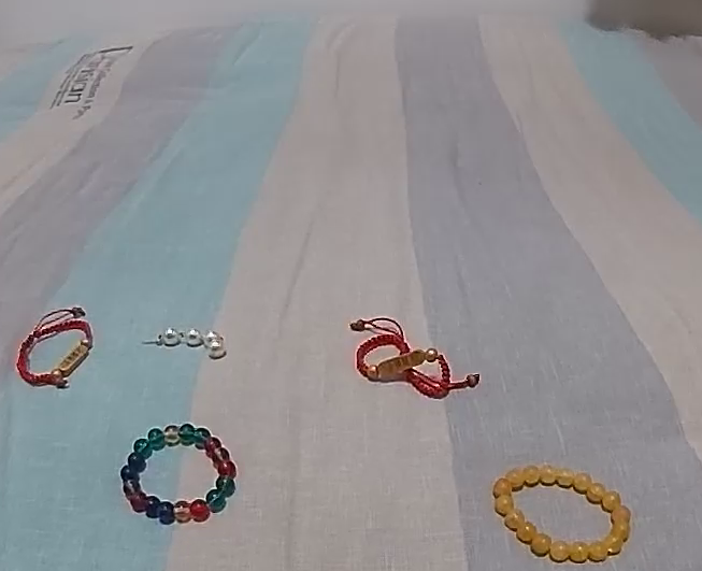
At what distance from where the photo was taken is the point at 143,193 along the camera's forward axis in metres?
0.675

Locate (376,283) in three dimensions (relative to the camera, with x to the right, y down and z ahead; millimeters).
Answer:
(19, -2, 498)

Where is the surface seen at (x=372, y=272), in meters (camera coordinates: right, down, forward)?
(0.016, -0.010, 0.512)

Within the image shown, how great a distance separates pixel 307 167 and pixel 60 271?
0.287m

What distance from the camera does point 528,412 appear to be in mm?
373

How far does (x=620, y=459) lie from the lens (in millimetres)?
339

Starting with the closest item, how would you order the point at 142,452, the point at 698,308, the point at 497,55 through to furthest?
the point at 142,452
the point at 698,308
the point at 497,55

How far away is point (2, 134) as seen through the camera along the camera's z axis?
92.4 centimetres

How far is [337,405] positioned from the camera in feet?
1.256

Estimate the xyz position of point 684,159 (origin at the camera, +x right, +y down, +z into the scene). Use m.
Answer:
(0.405, -0.173, 0.743)

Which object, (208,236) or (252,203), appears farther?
(252,203)

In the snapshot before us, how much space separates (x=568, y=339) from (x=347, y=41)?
2.734ft

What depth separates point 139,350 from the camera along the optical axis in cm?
43.6

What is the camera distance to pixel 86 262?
55.2cm

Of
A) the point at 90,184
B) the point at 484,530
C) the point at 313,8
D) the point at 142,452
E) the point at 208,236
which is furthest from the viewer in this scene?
the point at 313,8

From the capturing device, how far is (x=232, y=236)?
0.577m

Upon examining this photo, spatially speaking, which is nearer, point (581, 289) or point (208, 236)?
point (581, 289)

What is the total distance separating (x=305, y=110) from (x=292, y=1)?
19.52 inches

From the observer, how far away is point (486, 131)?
2.611ft

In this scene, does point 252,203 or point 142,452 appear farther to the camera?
point 252,203

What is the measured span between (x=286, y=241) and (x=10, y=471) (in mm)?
298

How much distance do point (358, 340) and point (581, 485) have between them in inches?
6.87

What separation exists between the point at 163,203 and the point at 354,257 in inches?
9.10
